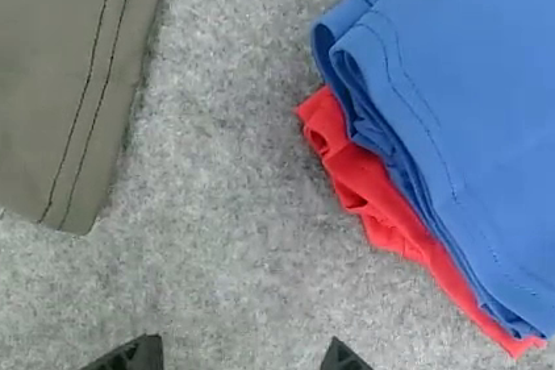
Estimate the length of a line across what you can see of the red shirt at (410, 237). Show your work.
Actual size ≈ 13.9 cm
Edge pixels: (298, 105), (511, 356)
Size in the image = √((511 - 298)² + (356 - 105)²) = 329 px
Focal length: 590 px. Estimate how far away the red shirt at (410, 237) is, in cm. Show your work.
Distance = focal length × actual size / size in the image = 590 × 13.9 / 329 = 24.9 cm
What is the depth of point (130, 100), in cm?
23.2
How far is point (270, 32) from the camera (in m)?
0.237
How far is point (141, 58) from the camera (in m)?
0.230
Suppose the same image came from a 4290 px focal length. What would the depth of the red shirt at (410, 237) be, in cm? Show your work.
Distance = focal length × actual size / size in the image = 4290 × 13.9 / 329 = 181.2 cm
